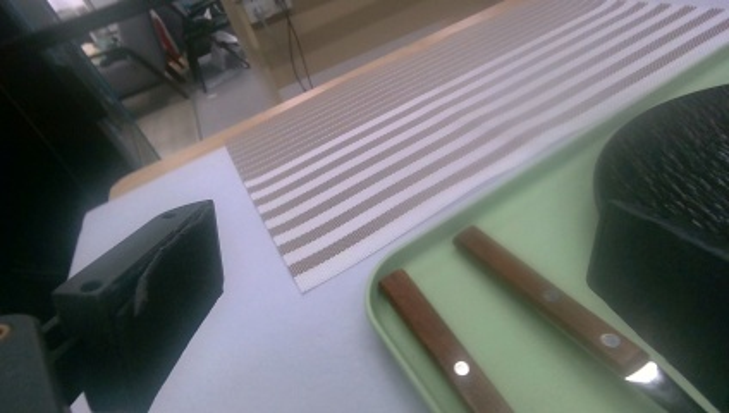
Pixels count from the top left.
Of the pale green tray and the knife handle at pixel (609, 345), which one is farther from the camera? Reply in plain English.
The pale green tray is more distant.

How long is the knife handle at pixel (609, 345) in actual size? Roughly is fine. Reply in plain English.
That's around 9 cm.

